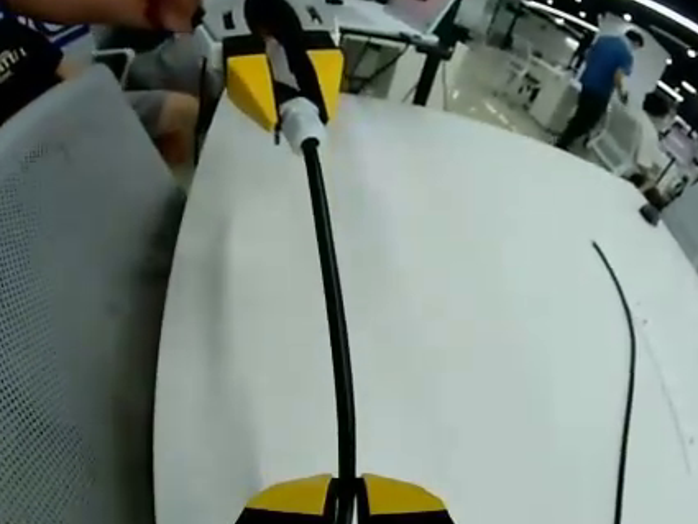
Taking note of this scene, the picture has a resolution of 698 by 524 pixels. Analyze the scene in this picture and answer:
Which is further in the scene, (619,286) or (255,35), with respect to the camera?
(619,286)

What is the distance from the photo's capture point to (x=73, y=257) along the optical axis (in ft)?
0.626

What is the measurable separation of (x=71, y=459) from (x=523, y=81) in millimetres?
4954

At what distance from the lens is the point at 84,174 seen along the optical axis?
0.695ft

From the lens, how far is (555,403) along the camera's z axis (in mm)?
264

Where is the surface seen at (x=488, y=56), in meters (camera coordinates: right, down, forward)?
(2.194, -3.322, 4.508)

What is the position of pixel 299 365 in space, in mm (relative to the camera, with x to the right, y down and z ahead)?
(-35, 74, 241)

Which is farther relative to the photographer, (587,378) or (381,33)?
(381,33)

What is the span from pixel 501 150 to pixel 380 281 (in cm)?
46.6

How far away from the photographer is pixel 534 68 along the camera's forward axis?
3.436 metres

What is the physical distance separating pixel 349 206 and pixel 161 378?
0.834 ft

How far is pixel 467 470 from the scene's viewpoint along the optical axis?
0.210 m

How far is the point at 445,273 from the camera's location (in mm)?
338

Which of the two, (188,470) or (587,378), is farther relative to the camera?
(587,378)

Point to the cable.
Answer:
[334, 312]

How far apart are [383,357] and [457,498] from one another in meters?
0.123

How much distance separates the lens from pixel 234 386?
0.219 meters

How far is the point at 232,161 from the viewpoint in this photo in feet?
1.289
